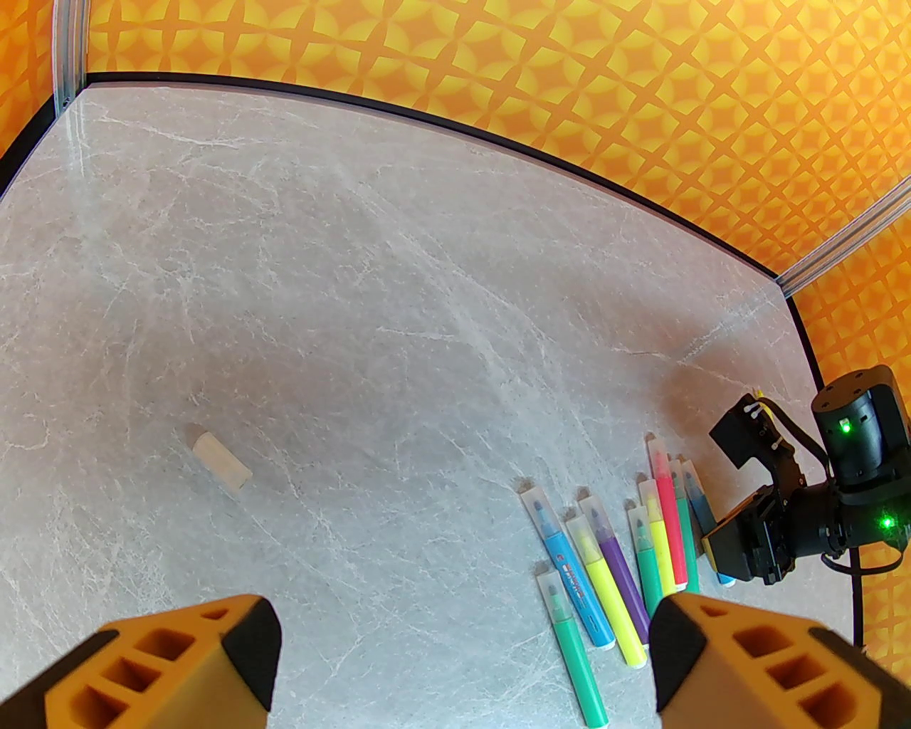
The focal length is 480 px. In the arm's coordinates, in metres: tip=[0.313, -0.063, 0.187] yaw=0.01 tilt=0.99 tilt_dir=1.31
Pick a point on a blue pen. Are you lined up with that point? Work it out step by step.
Blue pen: at (571, 570)
Going straight down, the gripper lands at: (308, 600)
Error right in the image ≈ 0.170 m
Error up in the image ≈ 0.019 m
Image right, in the arm's axes = (cos(yaw), sin(yaw)) = (cos(0.01), sin(0.01)) = (1.000, 0.010)
Image up, in the arm's axes = (-sin(yaw), cos(yaw)) = (-0.010, 1.000)
Move = error right × image right + error up × image up = 0.170 × (1.000, 0.010) + 0.019 × (-0.010, 1.000) = (0.170, 0.021) m
New position = tip + move = (0.313, -0.063) + (0.170, 0.021) = (0.483, -0.042) m
Length of the move = √(0.170² + 0.021²) = 0.171 m
Lined up (within 0.02 m)? 0.171 ≥ 0.02, so no
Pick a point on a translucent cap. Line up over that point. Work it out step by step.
Translucent cap: at (583, 537)
Going straight down, the gripper lands at: (308, 600)
Error right in the image ≈ 0.185 m
Error up in the image ≈ 0.042 m
Image right, in the arm's axes = (cos(yaw), sin(yaw)) = (cos(0.01), sin(0.01)) = (1.000, 0.010)
Image up, in the arm's axes = (-sin(yaw), cos(yaw)) = (-0.010, 1.000)
Move = error right × image right + error up × image up = 0.185 × (1.000, 0.010) + 0.042 × (-0.010, 1.000) = (0.185, 0.044) m
New position = tip + move = (0.313, -0.063) + (0.185, 0.044) = (0.498, -0.019) m
Length of the move = √(0.185² + 0.044²) = 0.190 m
Lined up before moving (within 0.02 m)? 0.190 ≥ 0.02, so no
